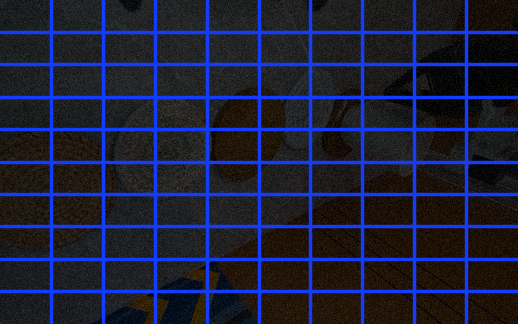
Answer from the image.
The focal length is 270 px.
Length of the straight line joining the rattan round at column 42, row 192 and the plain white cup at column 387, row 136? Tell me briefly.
Around 40.0 cm, point to point.

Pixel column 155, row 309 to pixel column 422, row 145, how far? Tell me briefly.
Estimated: 43.2 cm.

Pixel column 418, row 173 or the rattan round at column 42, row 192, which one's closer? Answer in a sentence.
The rattan round at column 42, row 192 is the nearer one.

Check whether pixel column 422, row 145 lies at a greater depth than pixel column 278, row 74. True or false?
true

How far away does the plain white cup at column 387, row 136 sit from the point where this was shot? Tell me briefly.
It's 38.5 cm away.

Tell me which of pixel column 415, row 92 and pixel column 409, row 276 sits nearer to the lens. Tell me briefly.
Going with pixel column 415, row 92.

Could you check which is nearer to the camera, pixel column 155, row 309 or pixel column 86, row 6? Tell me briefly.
Pixel column 86, row 6 is closer.

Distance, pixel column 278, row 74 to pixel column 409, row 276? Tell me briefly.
About 35.5 cm apart.

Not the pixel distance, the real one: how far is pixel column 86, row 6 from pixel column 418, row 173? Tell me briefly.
I get 77.7 cm.

